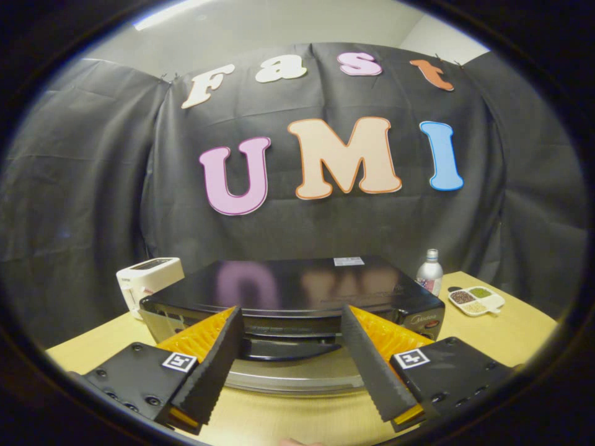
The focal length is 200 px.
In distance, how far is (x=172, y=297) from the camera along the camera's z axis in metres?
0.19

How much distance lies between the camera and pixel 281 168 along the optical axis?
2.105 ft

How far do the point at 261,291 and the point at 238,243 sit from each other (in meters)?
0.49

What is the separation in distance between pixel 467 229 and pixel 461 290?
294mm

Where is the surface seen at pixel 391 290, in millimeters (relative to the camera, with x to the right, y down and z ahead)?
(107, 86, 200)

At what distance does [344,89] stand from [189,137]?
2.141 ft

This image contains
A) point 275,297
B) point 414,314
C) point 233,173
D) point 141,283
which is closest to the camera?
point 414,314

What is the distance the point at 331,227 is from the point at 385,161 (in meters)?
0.31

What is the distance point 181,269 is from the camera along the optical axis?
550 mm

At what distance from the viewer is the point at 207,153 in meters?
0.67

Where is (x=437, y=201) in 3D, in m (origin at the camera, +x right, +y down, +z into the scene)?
(0.486, -0.093, 0.580)

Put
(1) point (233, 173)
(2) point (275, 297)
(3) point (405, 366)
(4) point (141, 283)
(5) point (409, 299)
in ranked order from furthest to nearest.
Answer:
(1) point (233, 173) > (4) point (141, 283) > (2) point (275, 297) > (5) point (409, 299) > (3) point (405, 366)

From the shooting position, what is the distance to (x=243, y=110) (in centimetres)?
64.7

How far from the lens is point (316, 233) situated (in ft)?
2.12

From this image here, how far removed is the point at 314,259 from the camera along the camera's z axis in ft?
1.20

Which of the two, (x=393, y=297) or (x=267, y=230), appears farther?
(x=267, y=230)

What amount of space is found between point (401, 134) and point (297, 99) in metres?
0.40

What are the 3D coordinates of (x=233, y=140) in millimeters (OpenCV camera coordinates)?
(-230, -348, 659)

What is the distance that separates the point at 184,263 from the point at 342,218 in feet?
2.13

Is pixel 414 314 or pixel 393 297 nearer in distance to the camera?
pixel 414 314

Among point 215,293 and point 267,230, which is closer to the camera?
point 215,293

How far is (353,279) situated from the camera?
0.811ft

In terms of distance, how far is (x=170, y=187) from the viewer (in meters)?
0.71
